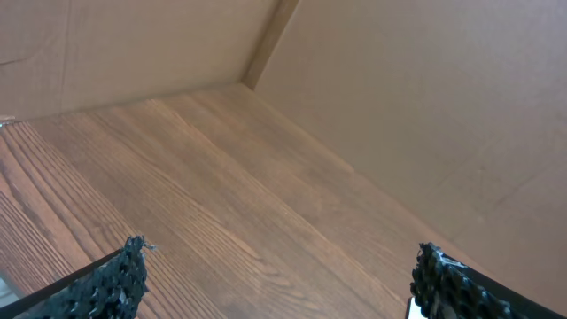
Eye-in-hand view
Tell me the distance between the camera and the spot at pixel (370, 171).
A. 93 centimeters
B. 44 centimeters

A.

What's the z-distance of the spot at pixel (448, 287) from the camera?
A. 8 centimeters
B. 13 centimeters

A.

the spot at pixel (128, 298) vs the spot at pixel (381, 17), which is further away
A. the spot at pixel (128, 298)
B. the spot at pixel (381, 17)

B.

